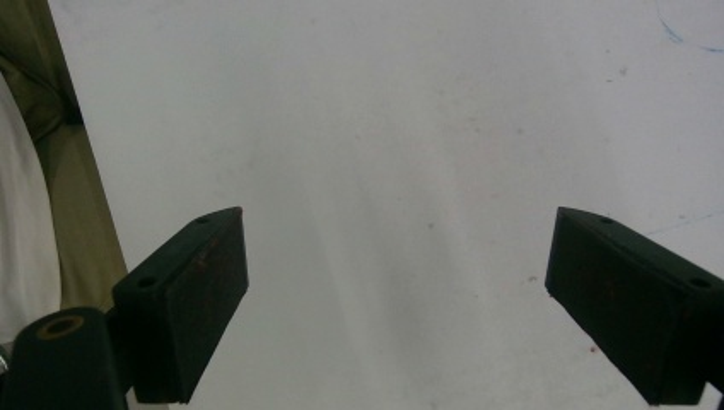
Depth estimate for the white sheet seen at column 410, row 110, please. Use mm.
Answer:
192 millimetres
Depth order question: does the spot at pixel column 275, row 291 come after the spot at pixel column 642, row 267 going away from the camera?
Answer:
yes
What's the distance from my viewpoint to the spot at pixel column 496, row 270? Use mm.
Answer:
190 millimetres
